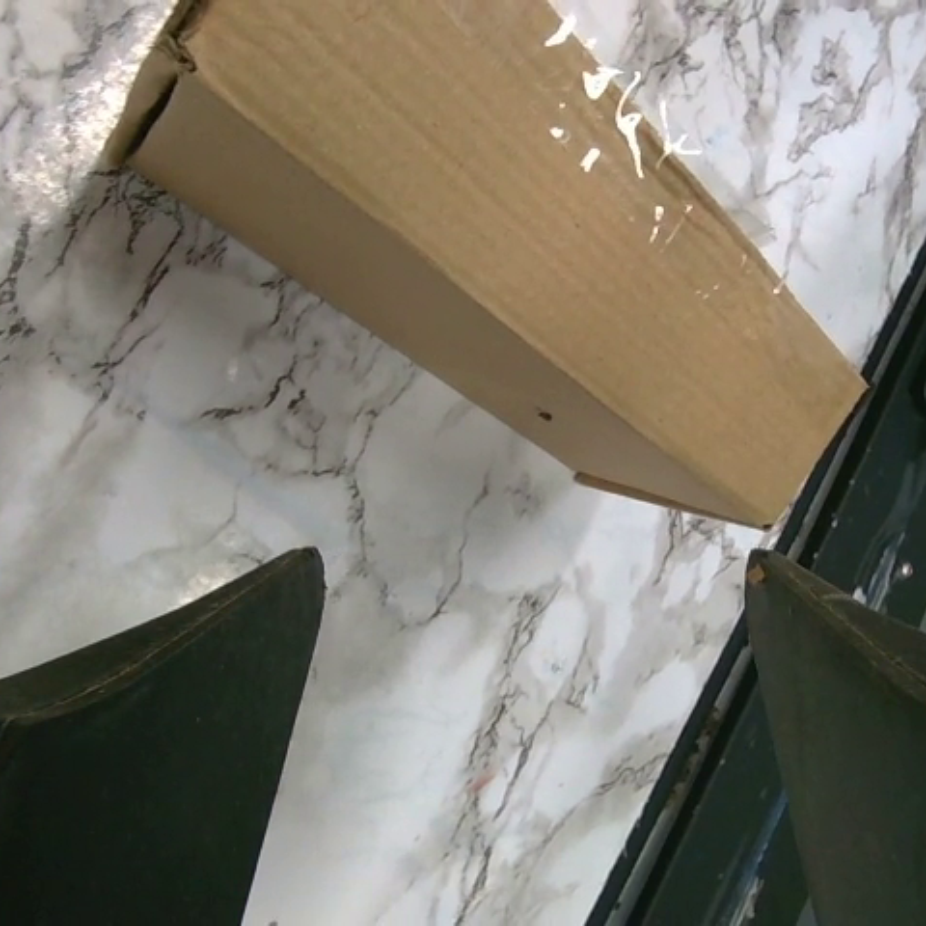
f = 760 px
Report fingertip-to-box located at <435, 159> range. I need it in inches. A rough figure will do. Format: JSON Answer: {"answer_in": 3}
